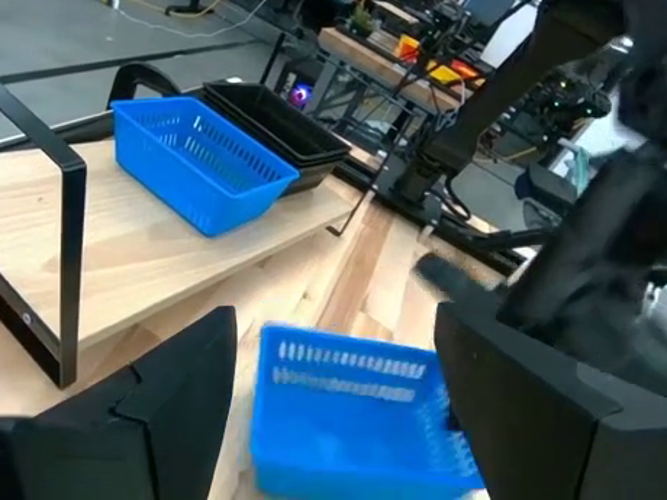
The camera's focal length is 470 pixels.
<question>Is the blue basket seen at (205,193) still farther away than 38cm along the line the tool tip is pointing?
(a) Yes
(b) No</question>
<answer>b</answer>
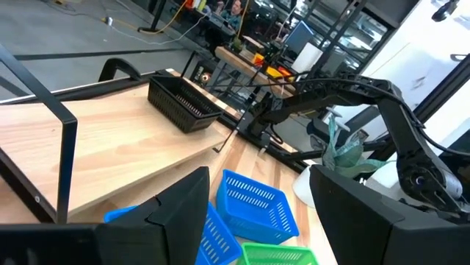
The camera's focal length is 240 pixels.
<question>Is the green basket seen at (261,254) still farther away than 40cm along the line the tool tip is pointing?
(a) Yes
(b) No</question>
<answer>b</answer>
